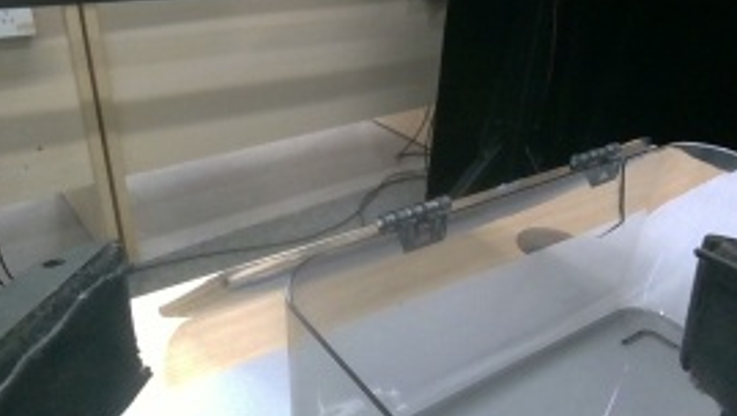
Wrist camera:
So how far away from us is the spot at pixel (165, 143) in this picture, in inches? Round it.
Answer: 55
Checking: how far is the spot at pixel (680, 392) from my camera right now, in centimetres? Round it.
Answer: 28
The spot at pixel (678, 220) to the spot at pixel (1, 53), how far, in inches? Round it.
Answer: 47
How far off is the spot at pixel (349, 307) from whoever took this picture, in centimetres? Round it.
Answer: 21
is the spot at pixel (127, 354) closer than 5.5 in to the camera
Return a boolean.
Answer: true
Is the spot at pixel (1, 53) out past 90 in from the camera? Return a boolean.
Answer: false
